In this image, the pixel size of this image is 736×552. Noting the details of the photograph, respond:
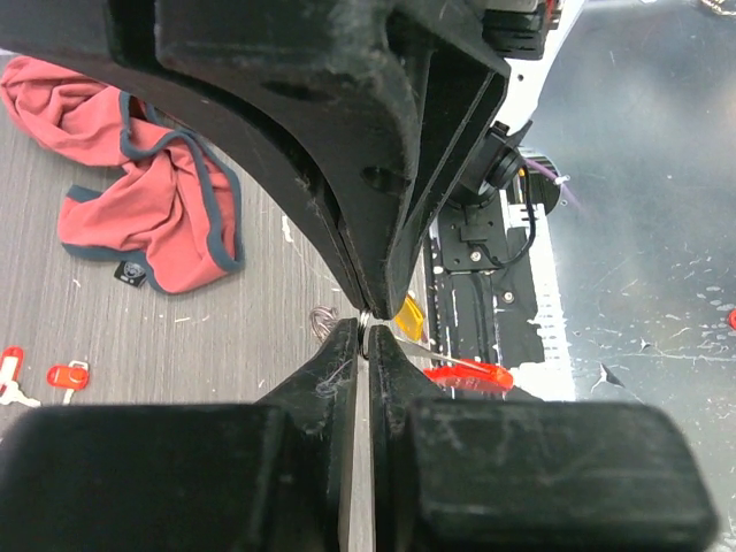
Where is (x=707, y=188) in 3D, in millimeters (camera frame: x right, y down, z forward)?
(372, -98, 488)

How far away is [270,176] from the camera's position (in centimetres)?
9.0

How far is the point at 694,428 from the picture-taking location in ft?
1.391

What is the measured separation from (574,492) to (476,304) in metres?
0.451

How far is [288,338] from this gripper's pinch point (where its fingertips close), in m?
0.339

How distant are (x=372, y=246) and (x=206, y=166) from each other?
46.4cm

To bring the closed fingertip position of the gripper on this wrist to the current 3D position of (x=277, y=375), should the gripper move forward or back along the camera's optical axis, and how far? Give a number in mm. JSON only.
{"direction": "forward", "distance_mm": 316}

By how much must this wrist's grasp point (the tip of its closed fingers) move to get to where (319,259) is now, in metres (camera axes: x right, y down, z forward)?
(-0.052, -0.037, 0.346)

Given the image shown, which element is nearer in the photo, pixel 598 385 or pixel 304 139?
pixel 304 139

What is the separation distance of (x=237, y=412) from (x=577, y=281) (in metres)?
0.492

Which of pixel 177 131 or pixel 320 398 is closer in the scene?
pixel 320 398

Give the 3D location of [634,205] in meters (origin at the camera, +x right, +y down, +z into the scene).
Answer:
(0.291, -0.079, 0.488)

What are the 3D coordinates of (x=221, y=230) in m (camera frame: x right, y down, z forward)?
(-0.160, -0.051, 0.489)

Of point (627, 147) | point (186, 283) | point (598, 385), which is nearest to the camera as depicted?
point (598, 385)

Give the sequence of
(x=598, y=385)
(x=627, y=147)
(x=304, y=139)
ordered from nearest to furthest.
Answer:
(x=304, y=139)
(x=598, y=385)
(x=627, y=147)

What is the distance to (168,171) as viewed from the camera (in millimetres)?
491

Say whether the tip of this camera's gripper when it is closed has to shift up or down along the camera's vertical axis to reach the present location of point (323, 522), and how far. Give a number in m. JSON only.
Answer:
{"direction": "down", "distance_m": 0.019}

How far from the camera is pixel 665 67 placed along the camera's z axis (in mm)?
531

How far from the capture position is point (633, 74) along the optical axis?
20.92 inches

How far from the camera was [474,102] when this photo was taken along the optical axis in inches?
4.13

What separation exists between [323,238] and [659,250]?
0.483 m

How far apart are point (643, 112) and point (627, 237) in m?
0.160

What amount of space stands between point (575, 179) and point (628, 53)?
187 millimetres

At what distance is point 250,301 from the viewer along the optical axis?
488 millimetres

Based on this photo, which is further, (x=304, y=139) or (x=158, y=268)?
(x=158, y=268)

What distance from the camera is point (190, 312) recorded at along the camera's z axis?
48.9 cm

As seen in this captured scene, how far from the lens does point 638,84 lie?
1.731ft
